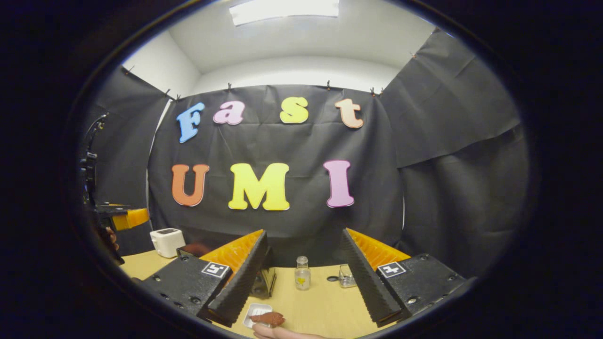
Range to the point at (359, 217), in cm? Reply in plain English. The estimated depth of the point at (359, 217) from the camera is 81.8 cm.
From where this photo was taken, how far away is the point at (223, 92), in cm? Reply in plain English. Measured from the camera, the point at (223, 92) is 95.1 cm away.
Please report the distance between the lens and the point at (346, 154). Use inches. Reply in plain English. Looking through the camera, the point at (346, 154) is about 35.6 in away.
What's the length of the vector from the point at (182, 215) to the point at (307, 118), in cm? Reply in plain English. A straight line from the point at (182, 215) to the point at (307, 118) would be 111.8 cm long.
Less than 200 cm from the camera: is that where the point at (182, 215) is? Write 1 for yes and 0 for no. 1
